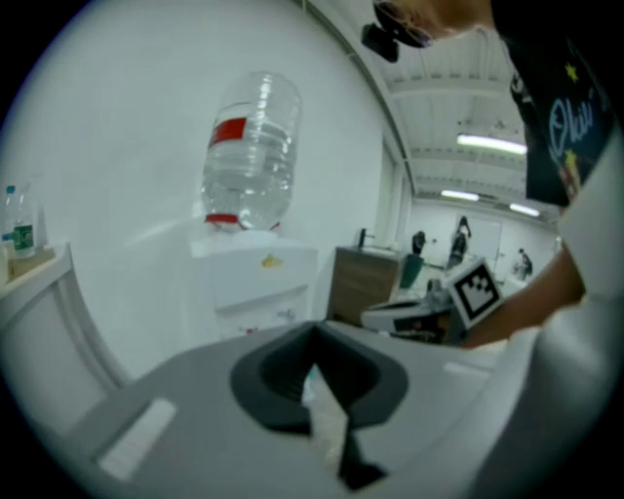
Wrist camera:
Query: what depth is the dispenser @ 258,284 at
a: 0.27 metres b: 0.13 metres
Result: a
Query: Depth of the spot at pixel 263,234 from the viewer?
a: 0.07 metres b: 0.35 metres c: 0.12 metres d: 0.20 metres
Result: b
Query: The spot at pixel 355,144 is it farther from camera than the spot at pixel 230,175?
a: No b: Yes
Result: b
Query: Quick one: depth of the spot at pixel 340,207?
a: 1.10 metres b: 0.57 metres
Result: a
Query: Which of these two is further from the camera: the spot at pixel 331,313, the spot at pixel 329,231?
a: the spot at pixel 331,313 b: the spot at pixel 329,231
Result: a
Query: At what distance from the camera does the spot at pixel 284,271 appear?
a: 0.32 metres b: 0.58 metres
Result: a
